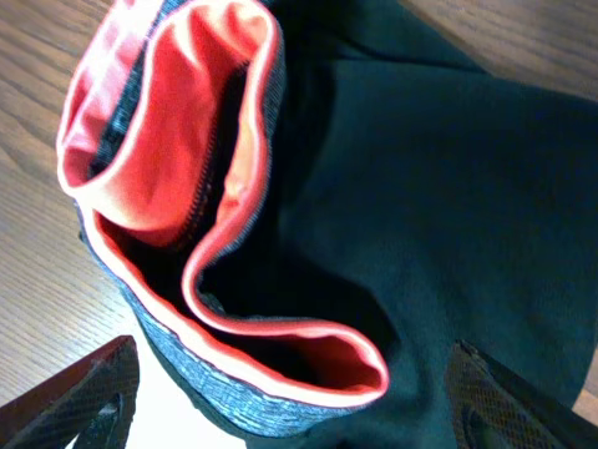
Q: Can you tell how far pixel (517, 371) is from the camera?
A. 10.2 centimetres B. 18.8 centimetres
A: B
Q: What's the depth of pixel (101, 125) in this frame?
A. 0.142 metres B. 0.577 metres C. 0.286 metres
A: A
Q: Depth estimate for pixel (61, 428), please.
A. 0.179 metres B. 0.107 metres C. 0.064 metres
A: C
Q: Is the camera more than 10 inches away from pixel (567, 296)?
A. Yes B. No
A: B
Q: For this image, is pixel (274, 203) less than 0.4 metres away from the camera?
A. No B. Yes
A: B
